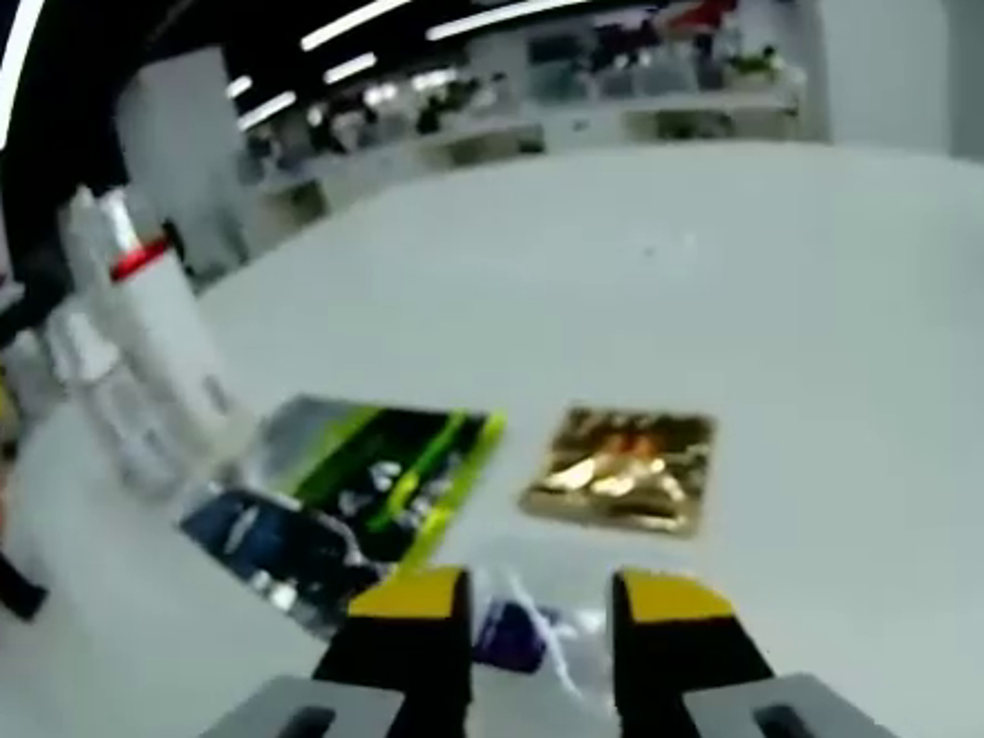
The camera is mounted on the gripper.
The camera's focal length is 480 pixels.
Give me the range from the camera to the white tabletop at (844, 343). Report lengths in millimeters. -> ~213 mm
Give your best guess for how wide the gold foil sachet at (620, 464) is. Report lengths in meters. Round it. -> ~0.06 m
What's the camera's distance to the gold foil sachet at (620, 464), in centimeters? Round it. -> ~18 cm
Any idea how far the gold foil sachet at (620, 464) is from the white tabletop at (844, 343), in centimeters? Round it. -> ~14 cm
